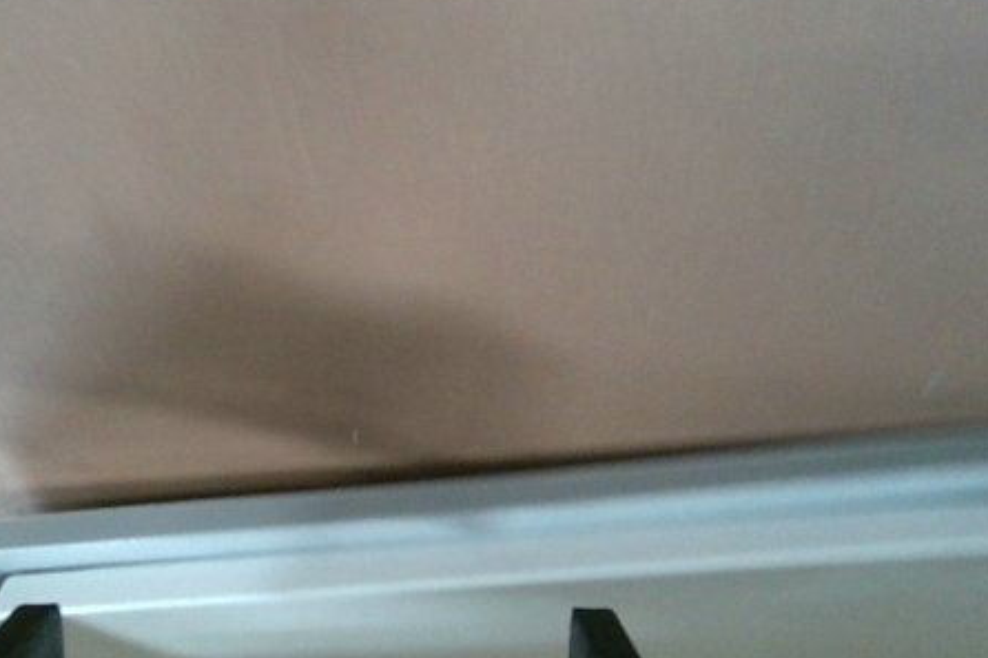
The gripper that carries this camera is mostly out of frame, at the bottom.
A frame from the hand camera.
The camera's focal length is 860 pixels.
Query: Vertically, in the tool's frame, how far is it from the tool tip's line to the drawer located at [585, 554]?
Result: Up by 1.0 cm
Query: With respect to the gripper, is the drawer located at [585, 554] located on the left or on the right?
A: right
B: left
Result: A
Query: How much more forward travel do the fingers need to be level with the drawer located at [585, 554]?
A: 2.9 cm
B: 1.6 cm
Result: A
